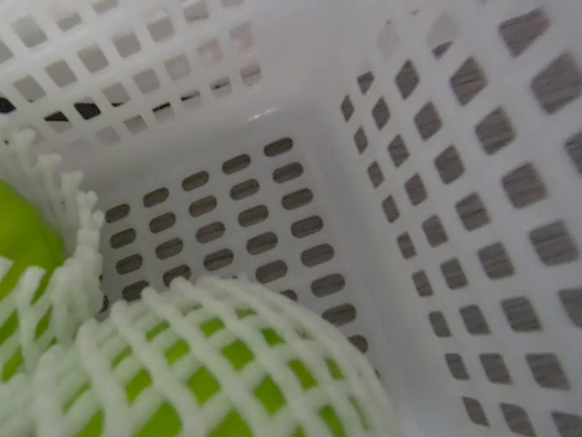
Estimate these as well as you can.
Determine the distance from the spot at pixel (25, 76) to the spot at pixel (441, 65). Give it in m. Roughly is fine. Number only.

0.10

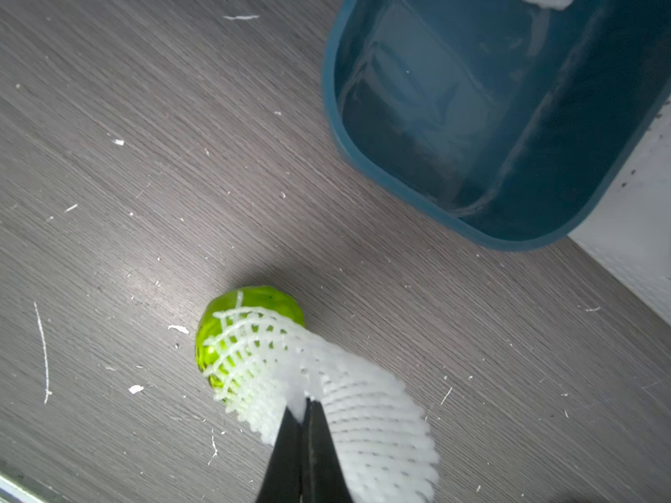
Determine the distance from the spot at pixel (467, 259) to the spot at pixel (206, 359). Give it in m. Roughly is fine. Number only.

0.20

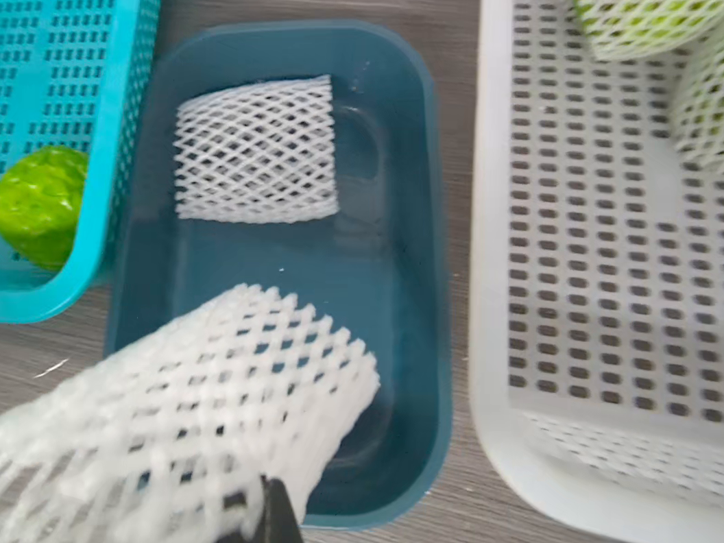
Determine the distance from the spot at pixel (674, 199) to the spot at pixel (714, 337). Give it in m. Roughly is fine. Number only.

0.07

